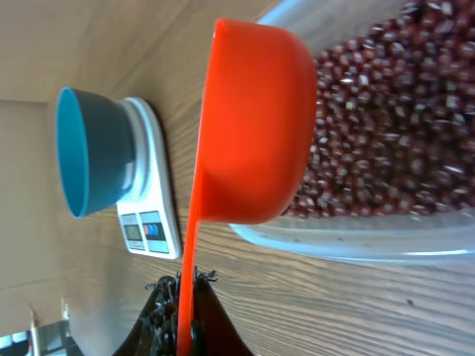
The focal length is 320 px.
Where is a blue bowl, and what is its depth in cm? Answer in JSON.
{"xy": [93, 137], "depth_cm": 34.2}
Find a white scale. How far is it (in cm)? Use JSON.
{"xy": [146, 206], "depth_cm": 41.6}
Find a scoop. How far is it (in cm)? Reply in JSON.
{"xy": [260, 83], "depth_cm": 8.8}
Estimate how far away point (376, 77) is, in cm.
15.4
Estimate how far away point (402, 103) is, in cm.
14.4
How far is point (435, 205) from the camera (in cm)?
13.0
